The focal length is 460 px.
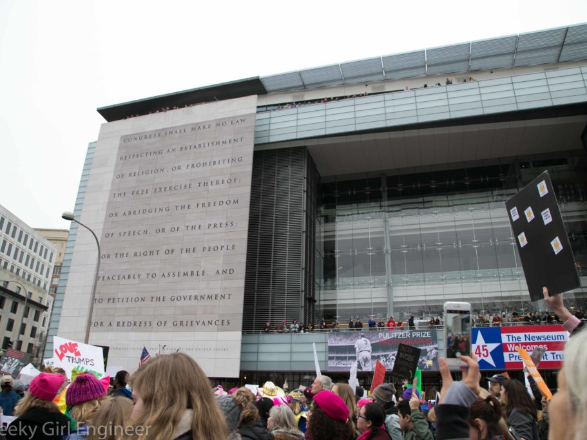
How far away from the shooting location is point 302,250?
3509 cm

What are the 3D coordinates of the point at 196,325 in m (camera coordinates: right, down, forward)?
(-6.62, 7.23, 31.85)

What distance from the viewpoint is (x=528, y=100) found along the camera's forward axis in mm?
33707

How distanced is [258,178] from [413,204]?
1378 cm

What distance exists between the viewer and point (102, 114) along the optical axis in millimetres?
45522

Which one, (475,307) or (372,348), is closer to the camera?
(372,348)

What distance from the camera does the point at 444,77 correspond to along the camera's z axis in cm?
3967

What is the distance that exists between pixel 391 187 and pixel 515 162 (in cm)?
1051

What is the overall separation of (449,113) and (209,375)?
25.3 m

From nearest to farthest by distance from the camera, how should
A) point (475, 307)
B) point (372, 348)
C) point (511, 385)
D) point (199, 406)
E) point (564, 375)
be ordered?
point (564, 375), point (199, 406), point (511, 385), point (372, 348), point (475, 307)

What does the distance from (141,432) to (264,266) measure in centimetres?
3295

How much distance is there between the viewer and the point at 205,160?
3686cm

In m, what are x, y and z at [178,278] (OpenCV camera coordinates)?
(-8.25, 4.22, 33.49)

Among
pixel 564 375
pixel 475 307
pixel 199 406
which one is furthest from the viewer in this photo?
pixel 475 307

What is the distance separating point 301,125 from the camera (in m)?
37.4

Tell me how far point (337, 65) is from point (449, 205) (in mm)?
15358

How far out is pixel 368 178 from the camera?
141 ft

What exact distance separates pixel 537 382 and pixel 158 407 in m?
8.57

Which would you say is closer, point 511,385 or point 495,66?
point 511,385

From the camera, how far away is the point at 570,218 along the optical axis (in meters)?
37.4

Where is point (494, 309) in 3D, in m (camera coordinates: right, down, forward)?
(15.34, 6.83, 35.38)

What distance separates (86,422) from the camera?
4853 millimetres

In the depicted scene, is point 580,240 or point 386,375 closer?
point 386,375
